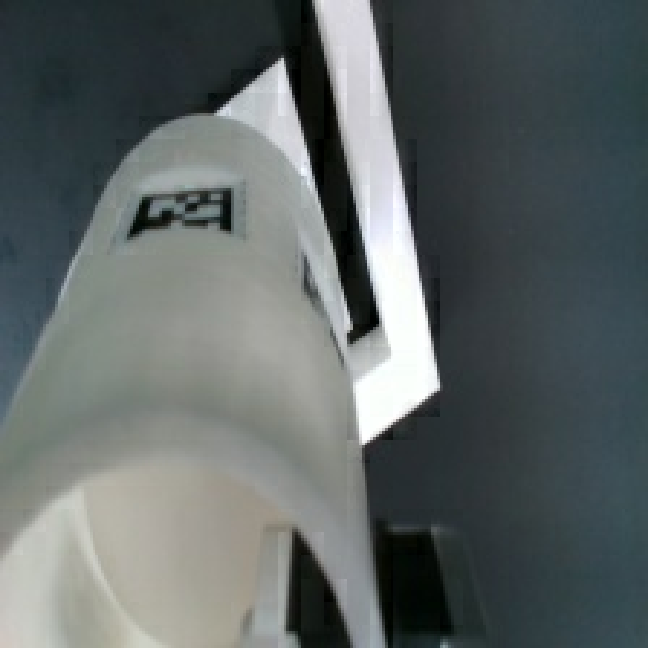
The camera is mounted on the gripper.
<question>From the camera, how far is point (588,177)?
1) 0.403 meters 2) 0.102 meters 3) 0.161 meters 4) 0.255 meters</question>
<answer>4</answer>
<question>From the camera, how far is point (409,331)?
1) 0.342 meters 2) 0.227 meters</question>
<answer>2</answer>
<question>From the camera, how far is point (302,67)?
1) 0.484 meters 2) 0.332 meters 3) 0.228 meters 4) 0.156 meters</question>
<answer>3</answer>
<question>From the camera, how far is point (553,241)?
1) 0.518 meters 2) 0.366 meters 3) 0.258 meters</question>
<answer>3</answer>
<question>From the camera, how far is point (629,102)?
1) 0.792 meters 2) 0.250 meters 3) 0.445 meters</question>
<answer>2</answer>
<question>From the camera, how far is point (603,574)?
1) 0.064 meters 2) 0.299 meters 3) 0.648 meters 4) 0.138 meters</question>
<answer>2</answer>
